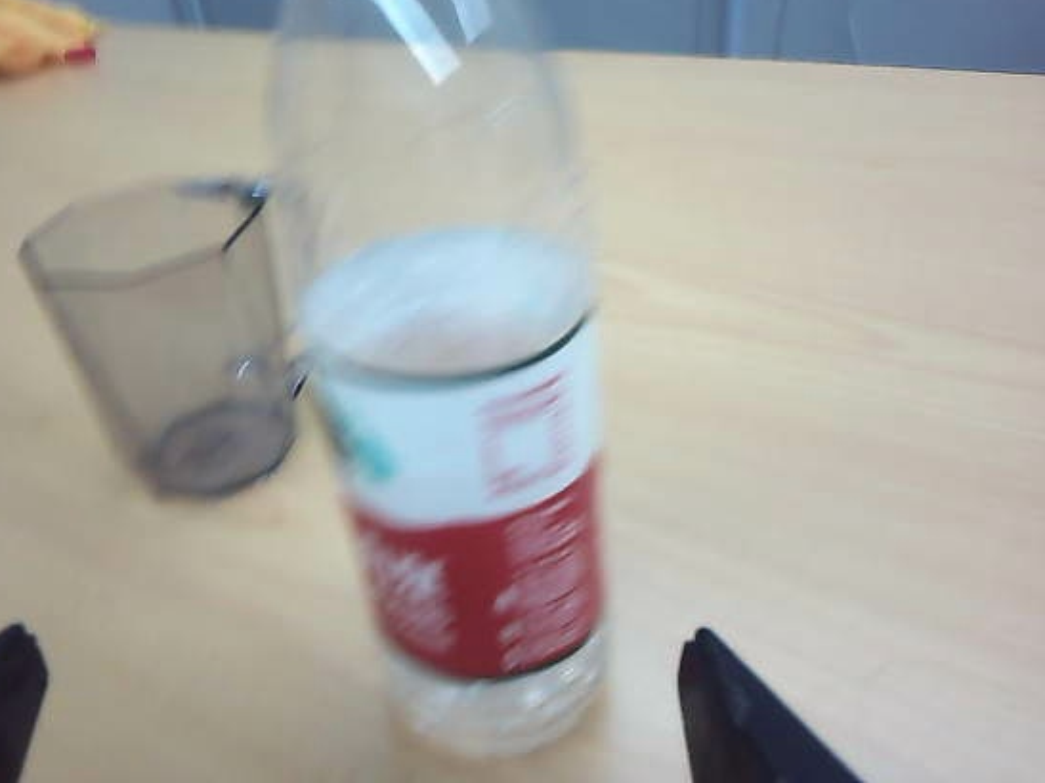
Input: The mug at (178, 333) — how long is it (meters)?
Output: Around 0.117 meters.
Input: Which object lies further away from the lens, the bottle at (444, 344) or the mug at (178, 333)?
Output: The mug.
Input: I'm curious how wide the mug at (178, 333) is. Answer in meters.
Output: Around 0.070 meters.
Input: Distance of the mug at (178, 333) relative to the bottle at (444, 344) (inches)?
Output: Around 5.9 inches.
